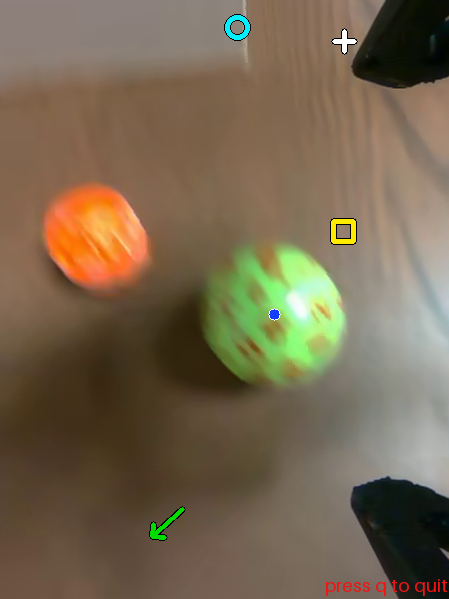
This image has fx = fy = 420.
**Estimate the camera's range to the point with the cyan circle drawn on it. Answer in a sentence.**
I'd estimate 25.5 centimetres.

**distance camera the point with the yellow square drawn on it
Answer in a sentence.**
I'd estimate 24.3 centimetres.

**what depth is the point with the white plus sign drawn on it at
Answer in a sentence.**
Its depth is about 27.5 centimetres.

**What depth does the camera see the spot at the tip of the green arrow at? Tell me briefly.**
Around 20.9 centimetres.

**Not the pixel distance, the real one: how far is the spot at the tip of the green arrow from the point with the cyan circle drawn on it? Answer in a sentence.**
I get 29.6 centimetres.

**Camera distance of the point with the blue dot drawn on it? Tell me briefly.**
Roughly 16.8 centimetres from the viewpoint.

